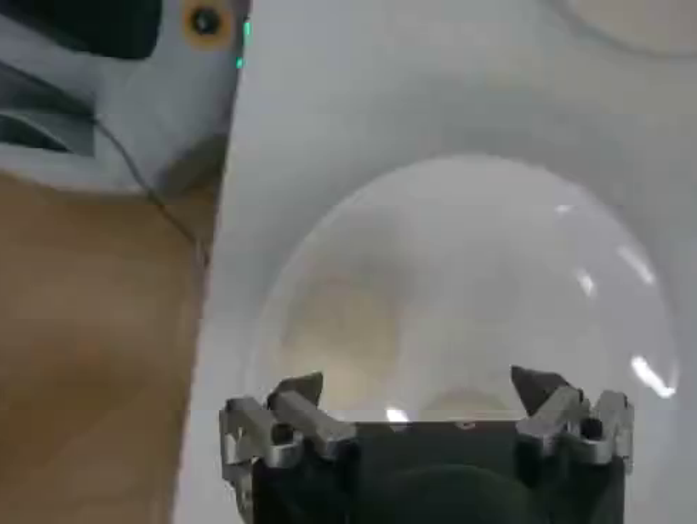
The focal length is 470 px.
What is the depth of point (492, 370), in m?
0.346
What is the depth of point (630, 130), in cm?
36.5
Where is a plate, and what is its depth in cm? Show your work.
Pixel: (467, 286)
Endpoints: (272, 292), (658, 282)
Apparent size = sqrt((658 - 272)**2 + (292 - 282)**2) = 386 px
Actual size ~ 27.7 cm
Distance = focal length * actual size / apparent size = 470 * 27.7 / 386 = 33.7 cm
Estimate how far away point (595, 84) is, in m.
0.360
